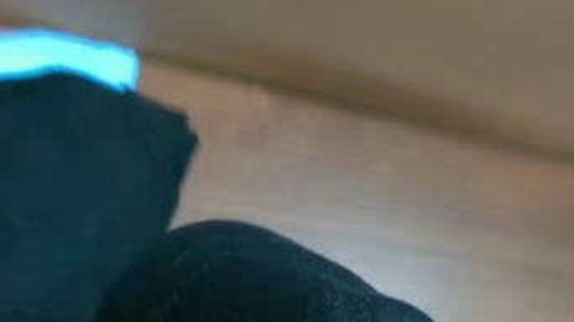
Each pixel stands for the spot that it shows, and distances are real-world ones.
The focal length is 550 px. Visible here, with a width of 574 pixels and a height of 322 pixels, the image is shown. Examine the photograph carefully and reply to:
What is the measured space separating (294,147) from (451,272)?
0.249 meters

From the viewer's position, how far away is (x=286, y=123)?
71.1 centimetres

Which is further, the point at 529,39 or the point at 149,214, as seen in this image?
the point at 149,214

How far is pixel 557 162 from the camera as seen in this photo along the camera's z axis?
0.705 meters

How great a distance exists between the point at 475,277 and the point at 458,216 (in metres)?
0.083

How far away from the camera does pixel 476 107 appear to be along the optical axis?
617 mm

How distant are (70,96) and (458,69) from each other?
42.6 centimetres

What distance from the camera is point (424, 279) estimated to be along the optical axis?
2.081 feet

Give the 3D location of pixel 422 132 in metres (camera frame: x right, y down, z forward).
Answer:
(0.175, -0.037, 0.687)

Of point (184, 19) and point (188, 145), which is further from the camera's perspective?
point (188, 145)

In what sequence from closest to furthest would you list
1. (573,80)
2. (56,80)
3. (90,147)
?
(573,80), (90,147), (56,80)

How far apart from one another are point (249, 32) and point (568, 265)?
503 millimetres

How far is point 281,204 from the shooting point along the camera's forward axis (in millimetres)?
652

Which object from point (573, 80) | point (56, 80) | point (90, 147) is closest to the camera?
point (573, 80)

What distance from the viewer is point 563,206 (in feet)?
2.389

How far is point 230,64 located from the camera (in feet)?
2.093

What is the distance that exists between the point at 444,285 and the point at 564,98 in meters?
0.259

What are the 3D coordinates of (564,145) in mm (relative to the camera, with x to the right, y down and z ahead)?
(355, -21, 656)

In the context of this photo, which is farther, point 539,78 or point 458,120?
point 458,120

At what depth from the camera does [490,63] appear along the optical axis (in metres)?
0.547

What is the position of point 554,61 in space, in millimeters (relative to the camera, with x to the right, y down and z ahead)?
(271, -102, 525)

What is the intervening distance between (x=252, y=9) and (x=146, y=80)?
0.201 metres

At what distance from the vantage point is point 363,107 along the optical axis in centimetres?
66.0
